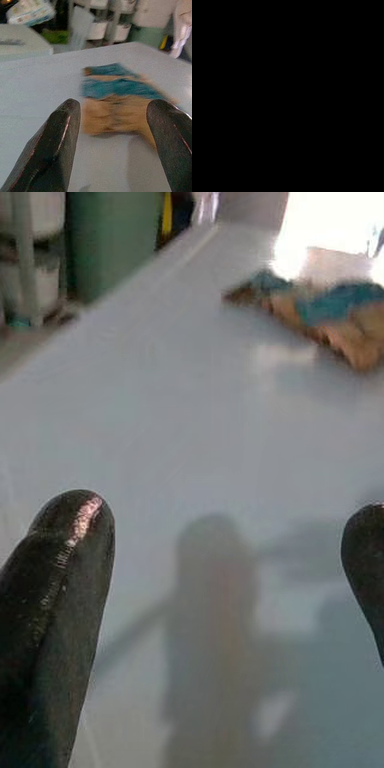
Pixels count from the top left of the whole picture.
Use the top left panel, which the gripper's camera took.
(1) From where this photo was taken, how far away is the teal-and-tan wrapper near 116,100 (millimetres)? Answer in a sentence.
Solution: It's 168 millimetres away.
(2) I'd like the distance from the camera to the spot at pixel 133,154. (in millimetres) Answer in a sentence.
Solution: The spot at pixel 133,154 sits about 149 millimetres away.
(3) Looking at this photo, would you say the spot at pixel 119,134 is nearer to the camera than the spot at pixel 38,17? Return a boolean.
Solution: true
(4) Along the viewing direction, how far away is the spot at pixel 60,144 (millimetres)? Answer in a sentence.
Solution: Its depth is about 62 millimetres.
(5) What's the depth to the spot at pixel 120,119 (millimetres)? Tell me briefly.
Solution: Roughly 152 millimetres.
(6) How far is the spot at pixel 119,134 to the teal-and-tan wrapper near 116,100 (millimetres)? Answer in a sentence.
Solution: I get 35 millimetres.
(7) Distance, the spot at pixel 120,119 to the spot at pixel 133,154 (millimetres)? Tell me briefly.
Solution: Somewhere around 35 millimetres.
(8) Along the viewing direction, how far away is the spot at pixel 129,100 (millimetres)? Tell me briefly.
Solution: Somewhere near 170 millimetres.
